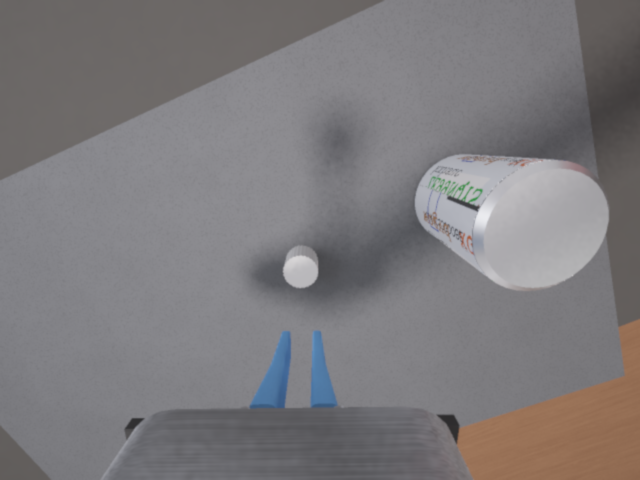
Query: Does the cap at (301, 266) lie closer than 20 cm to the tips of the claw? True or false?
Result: True.
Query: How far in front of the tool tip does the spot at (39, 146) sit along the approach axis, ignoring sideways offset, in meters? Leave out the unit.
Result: 0.108
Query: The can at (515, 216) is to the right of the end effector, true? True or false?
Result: True.
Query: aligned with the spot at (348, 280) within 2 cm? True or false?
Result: False.
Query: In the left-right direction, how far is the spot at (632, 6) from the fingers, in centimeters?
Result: 24.5 to the right
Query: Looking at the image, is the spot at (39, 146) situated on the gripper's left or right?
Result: left
